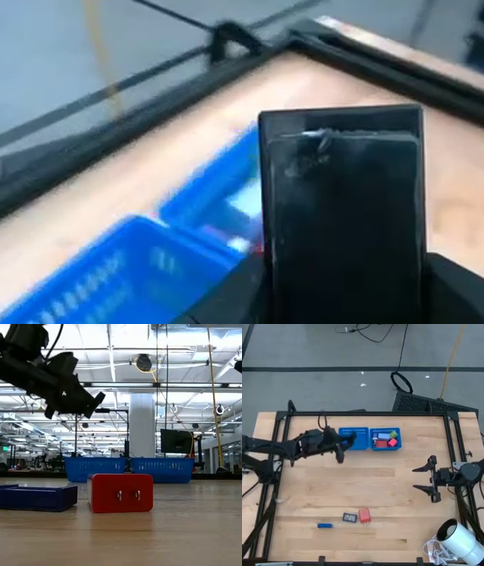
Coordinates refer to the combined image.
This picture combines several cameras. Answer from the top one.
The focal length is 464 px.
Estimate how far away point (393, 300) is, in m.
0.10
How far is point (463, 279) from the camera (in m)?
0.09
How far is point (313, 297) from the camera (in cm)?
9.6
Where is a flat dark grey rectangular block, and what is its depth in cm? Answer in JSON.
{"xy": [348, 248], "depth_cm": 9.6}
